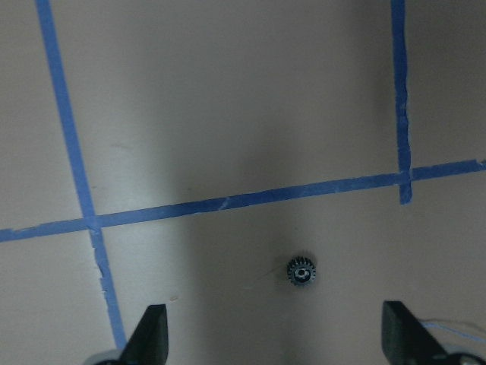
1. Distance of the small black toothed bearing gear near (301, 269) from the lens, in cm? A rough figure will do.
About 28 cm.
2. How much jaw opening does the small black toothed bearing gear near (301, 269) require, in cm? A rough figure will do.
Close to 2 cm.
